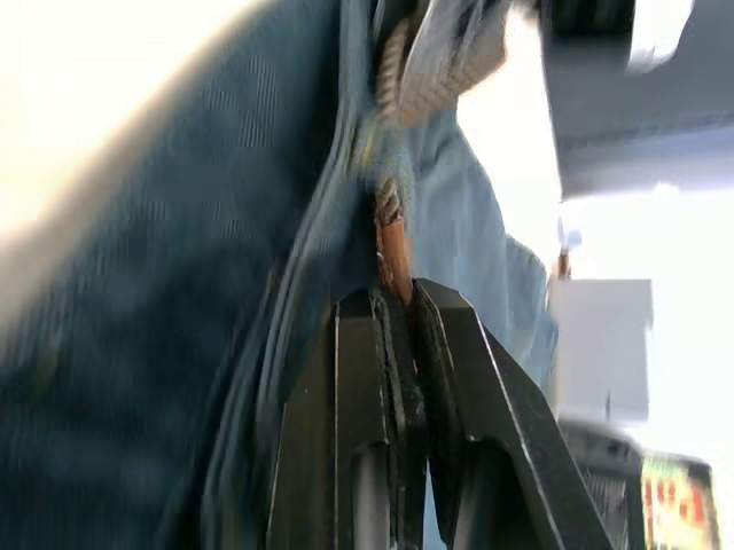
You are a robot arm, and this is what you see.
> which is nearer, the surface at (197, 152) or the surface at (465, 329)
The surface at (465, 329)
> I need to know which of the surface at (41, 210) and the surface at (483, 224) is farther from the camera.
The surface at (483, 224)
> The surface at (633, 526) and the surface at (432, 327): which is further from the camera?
The surface at (633, 526)
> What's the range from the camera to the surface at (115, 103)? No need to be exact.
About 8 cm
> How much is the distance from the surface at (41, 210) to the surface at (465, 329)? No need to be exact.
About 7 cm
